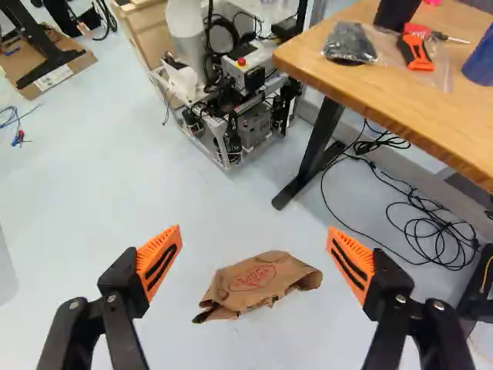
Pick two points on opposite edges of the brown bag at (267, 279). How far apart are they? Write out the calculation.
True size ≈ 33.8 cm
Edge pixels: (199, 305), (308, 265)
Size in the image = sqrt((308 - 199)^2 + (305 - 265)^2) = 116 px
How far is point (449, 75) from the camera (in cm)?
31.7
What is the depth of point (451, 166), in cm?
26.1
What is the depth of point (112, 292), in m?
0.104
